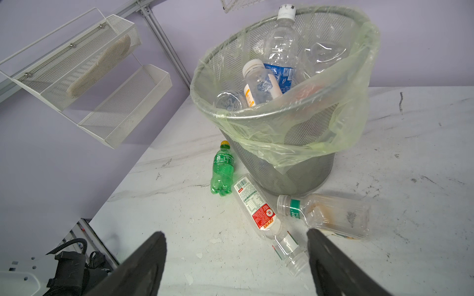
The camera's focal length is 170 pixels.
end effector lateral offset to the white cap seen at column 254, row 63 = 3.9 centimetres right
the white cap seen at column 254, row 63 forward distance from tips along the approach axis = 25.4 centimetres
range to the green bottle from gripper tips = 36.3 centimetres
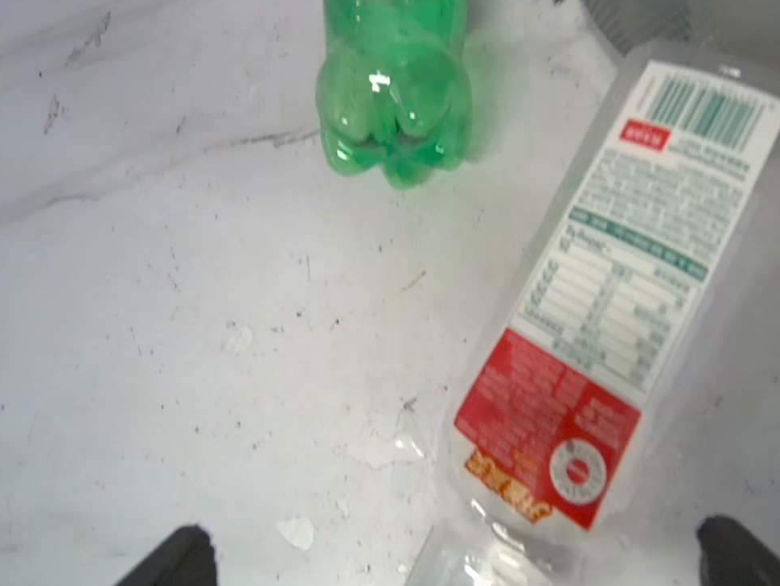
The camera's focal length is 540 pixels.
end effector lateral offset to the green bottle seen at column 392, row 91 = 1.8 centimetres left
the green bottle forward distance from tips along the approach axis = 13.3 centimetres
